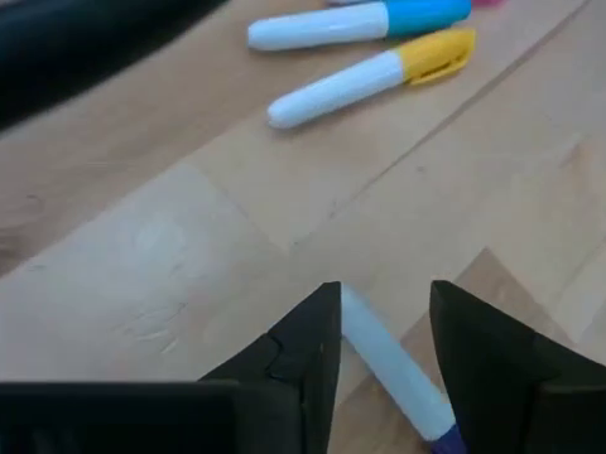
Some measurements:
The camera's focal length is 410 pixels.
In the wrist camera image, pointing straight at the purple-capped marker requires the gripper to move down.
